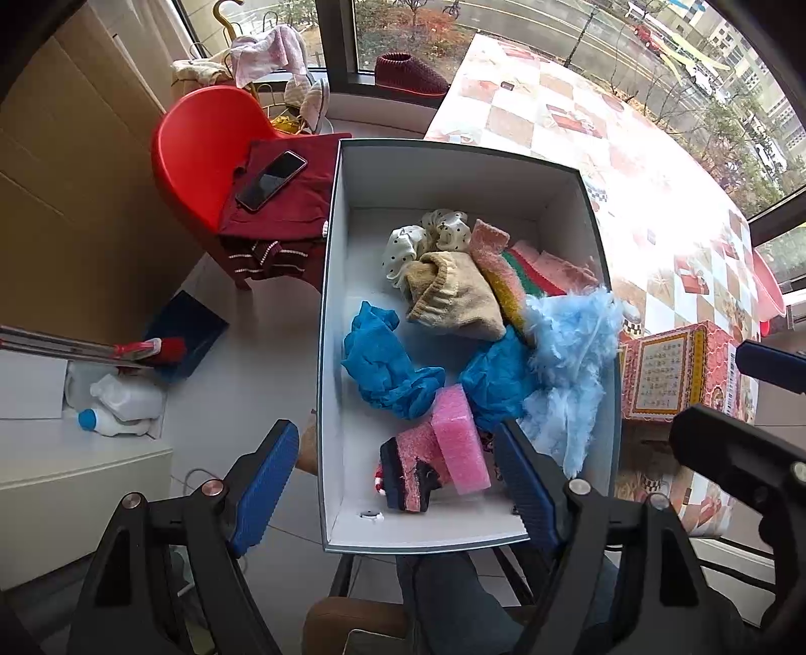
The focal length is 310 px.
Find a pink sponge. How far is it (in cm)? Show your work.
Position in the image: (452, 419)
Edges: (439, 446), (477, 433)
Apparent size = sqrt((477 - 439)**2 + (446 - 433)**2) = 40 px
Physical size ~ 2.6 cm
Depth = focal length * physical size / apparent size = 310 * 2.6 / 40 = 20.1 cm
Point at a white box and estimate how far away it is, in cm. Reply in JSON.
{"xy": [387, 183], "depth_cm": 24.9}
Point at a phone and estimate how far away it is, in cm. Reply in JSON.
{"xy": [272, 178], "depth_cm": 55.1}
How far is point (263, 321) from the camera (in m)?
0.834
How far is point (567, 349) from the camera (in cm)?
17.7
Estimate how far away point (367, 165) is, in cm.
22.2
